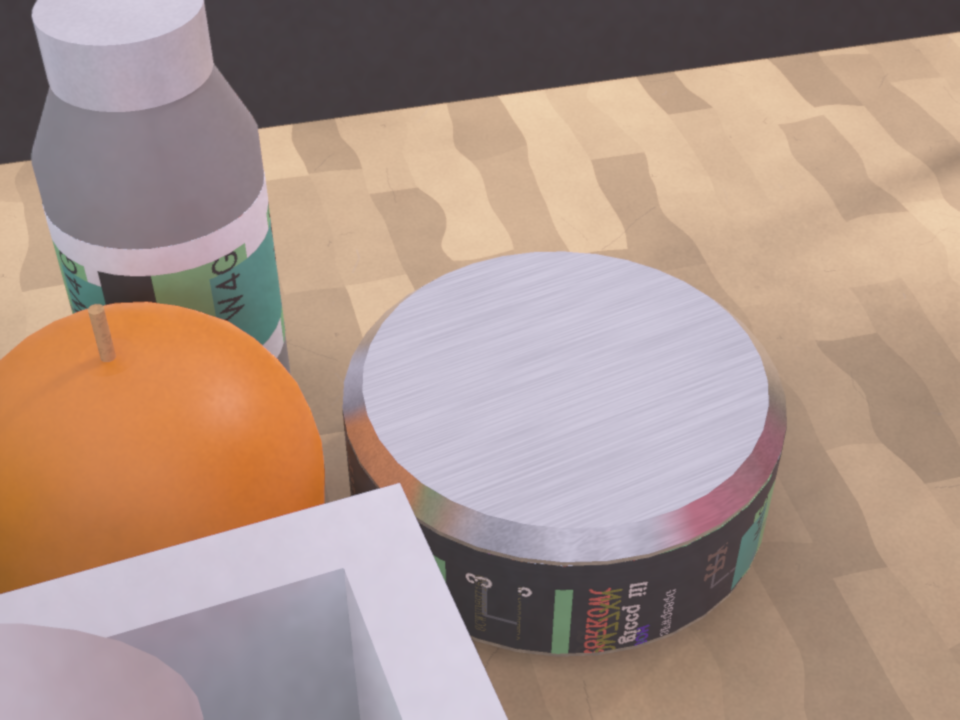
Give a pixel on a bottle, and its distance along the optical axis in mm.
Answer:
[153,166], 232 mm

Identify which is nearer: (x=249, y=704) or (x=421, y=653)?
(x=421, y=653)

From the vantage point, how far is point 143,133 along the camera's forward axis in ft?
0.755

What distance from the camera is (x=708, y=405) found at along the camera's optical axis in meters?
0.239

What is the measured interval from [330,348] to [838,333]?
12.1 cm

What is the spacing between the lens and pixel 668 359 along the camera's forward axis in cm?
24.8

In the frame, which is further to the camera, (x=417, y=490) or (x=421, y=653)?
(x=417, y=490)

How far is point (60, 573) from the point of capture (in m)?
0.200

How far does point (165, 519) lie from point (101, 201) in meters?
0.066

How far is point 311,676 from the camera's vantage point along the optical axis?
0.172 meters

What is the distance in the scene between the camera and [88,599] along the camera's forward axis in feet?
0.512

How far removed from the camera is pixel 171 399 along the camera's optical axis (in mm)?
206

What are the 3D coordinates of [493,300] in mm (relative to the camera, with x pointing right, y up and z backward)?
(3, 12, -262)

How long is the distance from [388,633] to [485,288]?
0.122 meters

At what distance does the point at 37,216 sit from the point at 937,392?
232 millimetres

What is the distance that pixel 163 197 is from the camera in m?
0.234

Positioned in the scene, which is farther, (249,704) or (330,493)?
(330,493)

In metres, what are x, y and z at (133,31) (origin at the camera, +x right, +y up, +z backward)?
(-0.060, 0.057, -0.223)
